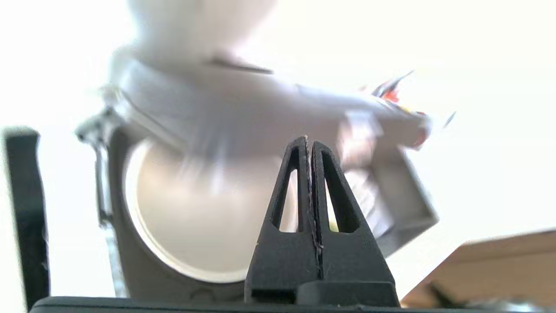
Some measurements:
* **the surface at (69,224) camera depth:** 380 mm
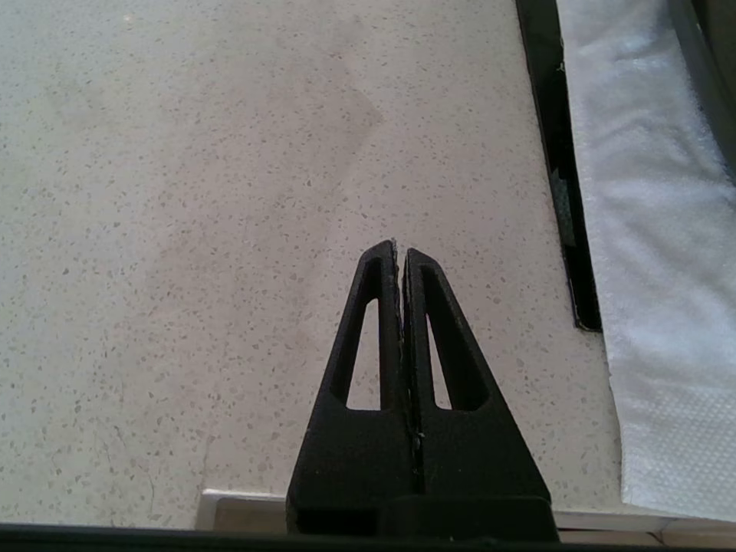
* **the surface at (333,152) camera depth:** 322 mm
